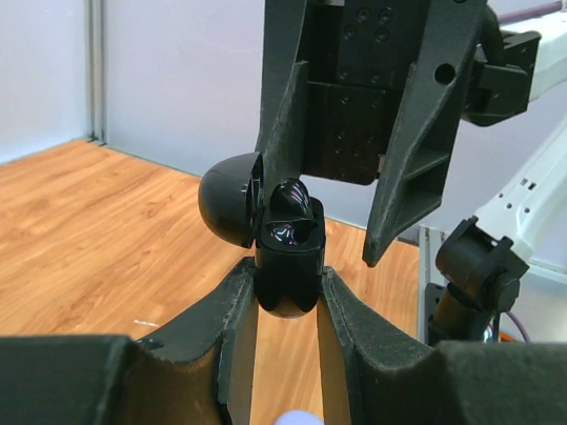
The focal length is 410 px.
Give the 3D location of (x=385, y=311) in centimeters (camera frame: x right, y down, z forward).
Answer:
(13.5, 13.2, 54.1)

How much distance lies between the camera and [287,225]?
120 millimetres

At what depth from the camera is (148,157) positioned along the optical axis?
3.047 ft

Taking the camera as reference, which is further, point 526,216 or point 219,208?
point 526,216

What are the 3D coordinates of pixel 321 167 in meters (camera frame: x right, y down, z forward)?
(0.020, -0.024, 0.221)

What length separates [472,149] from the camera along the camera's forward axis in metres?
0.72

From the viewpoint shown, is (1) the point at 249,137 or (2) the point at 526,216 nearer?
(2) the point at 526,216

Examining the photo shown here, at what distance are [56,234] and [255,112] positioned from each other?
426 mm

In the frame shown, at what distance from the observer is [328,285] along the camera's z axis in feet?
0.38

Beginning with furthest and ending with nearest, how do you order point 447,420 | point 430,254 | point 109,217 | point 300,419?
point 430,254
point 109,217
point 300,419
point 447,420

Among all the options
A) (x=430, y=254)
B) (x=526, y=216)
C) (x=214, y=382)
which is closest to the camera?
(x=214, y=382)

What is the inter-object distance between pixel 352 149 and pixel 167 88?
2.392ft

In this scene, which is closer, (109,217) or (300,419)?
(300,419)

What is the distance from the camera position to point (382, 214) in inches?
5.76

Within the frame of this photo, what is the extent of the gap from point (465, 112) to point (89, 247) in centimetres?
47.5

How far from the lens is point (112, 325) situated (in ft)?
1.42

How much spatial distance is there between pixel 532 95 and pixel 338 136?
0.20m

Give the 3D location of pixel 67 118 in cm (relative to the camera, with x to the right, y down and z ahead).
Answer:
(-44.4, -19.4, 85.0)

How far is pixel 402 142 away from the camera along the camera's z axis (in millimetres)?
155

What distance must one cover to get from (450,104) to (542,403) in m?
0.17

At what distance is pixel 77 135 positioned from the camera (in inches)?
35.05

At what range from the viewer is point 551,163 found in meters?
0.42
